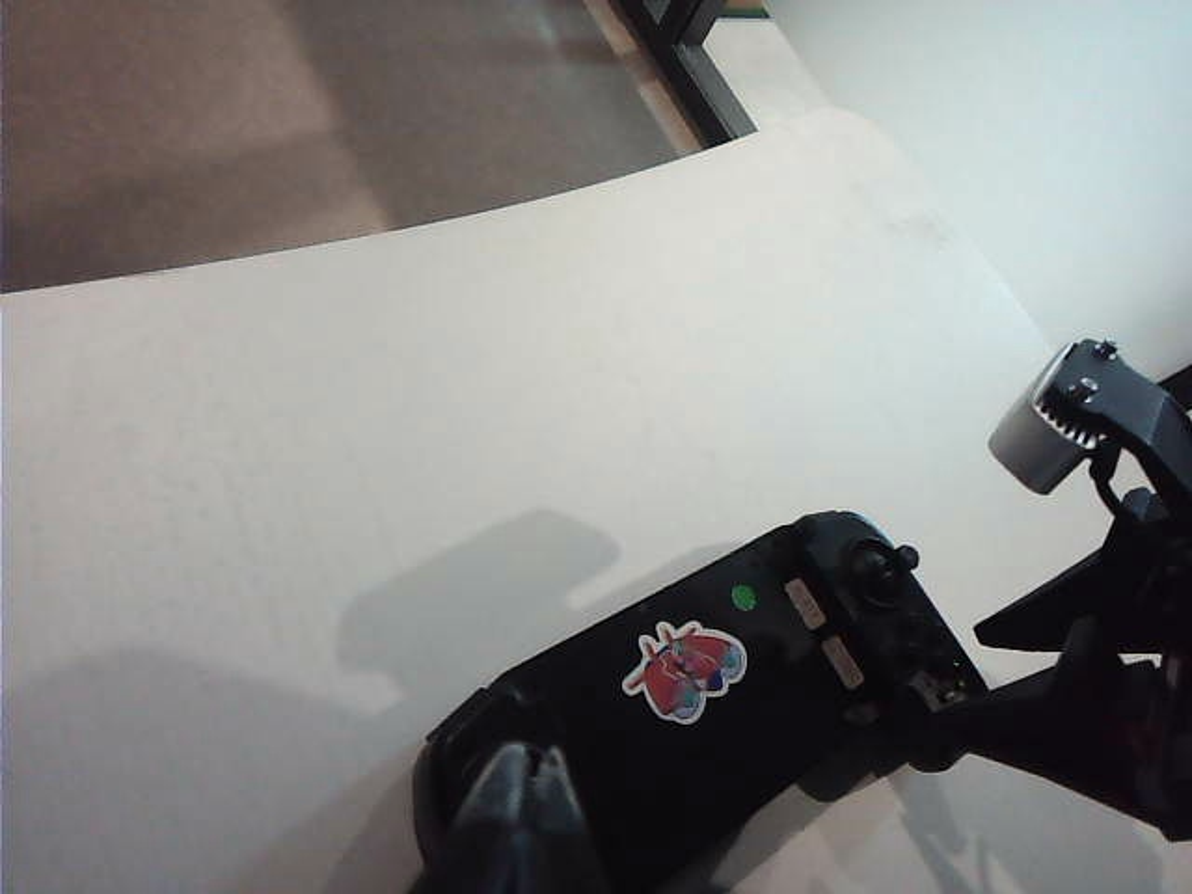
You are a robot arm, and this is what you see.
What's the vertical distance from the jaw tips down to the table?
Approximately 202 mm
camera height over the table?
Approximately 299 mm
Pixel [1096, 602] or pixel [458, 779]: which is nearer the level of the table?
Pixel [458, 779]
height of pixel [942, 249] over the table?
Approximately 0 mm
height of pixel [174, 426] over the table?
Approximately 0 mm
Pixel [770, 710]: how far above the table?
Approximately 27 mm
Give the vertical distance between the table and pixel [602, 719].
Approximately 27 mm
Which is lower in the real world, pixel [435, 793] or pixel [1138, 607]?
Pixel [435, 793]
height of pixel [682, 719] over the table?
Approximately 27 mm
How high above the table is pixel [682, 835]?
Approximately 28 mm
